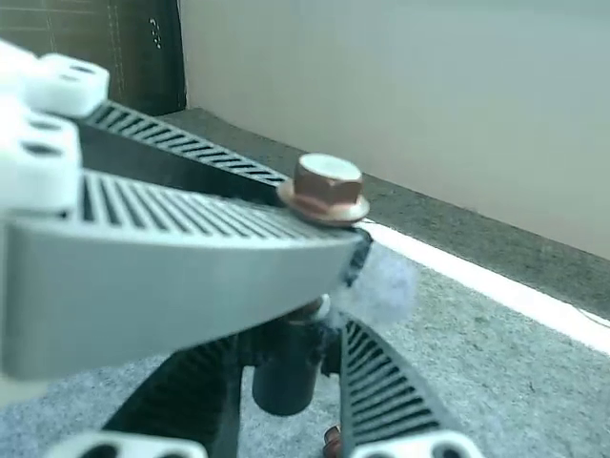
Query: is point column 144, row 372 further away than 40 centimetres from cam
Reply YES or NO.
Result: NO
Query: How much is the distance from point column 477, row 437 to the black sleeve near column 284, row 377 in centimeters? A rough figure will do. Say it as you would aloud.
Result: Eighteen centimetres
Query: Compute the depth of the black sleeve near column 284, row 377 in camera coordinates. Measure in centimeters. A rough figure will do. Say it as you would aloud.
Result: Eleven centimetres
